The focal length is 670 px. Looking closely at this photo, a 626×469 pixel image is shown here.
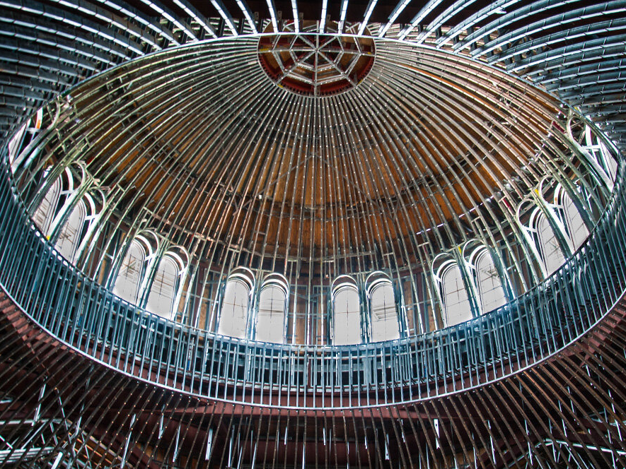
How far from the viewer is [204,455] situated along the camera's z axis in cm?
1921

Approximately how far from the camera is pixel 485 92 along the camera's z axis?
18.0m

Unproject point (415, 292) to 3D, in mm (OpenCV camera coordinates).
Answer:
(3196, 1818, 20882)

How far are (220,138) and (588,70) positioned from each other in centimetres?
1187

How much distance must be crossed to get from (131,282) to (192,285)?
6.22 ft

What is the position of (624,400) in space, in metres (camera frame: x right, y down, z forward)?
(6.78, 3.62, 14.57)

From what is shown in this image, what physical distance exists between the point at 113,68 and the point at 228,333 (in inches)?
410

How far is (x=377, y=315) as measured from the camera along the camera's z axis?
21.5 m

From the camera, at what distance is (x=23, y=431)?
17027 millimetres

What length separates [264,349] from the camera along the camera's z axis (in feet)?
63.8

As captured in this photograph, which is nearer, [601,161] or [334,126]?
[601,161]

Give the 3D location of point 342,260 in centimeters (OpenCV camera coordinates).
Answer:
(101, 87, 2270)

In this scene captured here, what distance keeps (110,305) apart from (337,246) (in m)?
7.77

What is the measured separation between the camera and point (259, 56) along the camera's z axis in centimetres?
1839

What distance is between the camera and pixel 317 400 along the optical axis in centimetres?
1858

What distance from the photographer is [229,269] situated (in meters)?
21.3

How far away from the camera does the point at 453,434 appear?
62.8 feet

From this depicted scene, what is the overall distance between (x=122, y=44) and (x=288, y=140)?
8960mm

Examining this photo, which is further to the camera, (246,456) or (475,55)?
(246,456)

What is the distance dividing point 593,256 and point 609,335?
1996mm

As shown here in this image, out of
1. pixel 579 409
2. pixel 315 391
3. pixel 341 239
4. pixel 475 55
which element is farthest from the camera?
pixel 341 239

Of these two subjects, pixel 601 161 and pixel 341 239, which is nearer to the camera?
pixel 601 161

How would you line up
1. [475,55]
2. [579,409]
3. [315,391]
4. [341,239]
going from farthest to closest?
[341,239]
[315,391]
[579,409]
[475,55]
